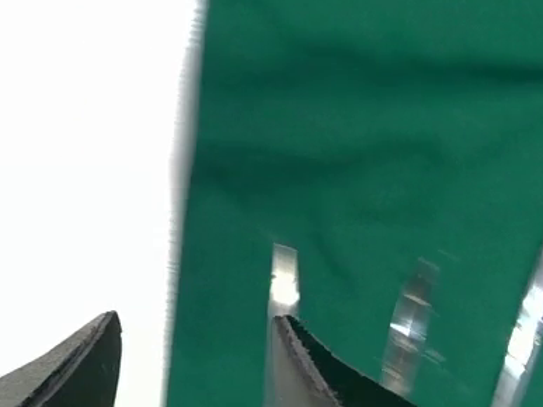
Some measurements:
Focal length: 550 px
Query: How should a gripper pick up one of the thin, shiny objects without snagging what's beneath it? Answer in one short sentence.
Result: Close gently on its sides and lift it straight up, without pinching the fabric.
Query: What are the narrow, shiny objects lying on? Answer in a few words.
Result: On a green cloth.
Query: How far is point (183, 27) located from the dark green cloth at (401, 129)? Reply in plain English.
Result: In the real scene, point (183, 27) and the dark green cloth at (401, 129) are separated by 110mm, point to point.
Query: Between point (483, 272) and point (183, 101), which is at greater depth? Reply in plain English.
Result: Of point (483, 272) and point (183, 101), the one farther from the camera is point (483, 272).
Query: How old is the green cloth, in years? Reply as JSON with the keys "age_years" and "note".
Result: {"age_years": null, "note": "The cloth's age can't be told from the photo."}
Query: camera to the dark green cloth at (401, 129) distance pls
Reply in plain English.
Result: In this image, the depth of the dark green cloth at (401, 129) is roughly 269mm.
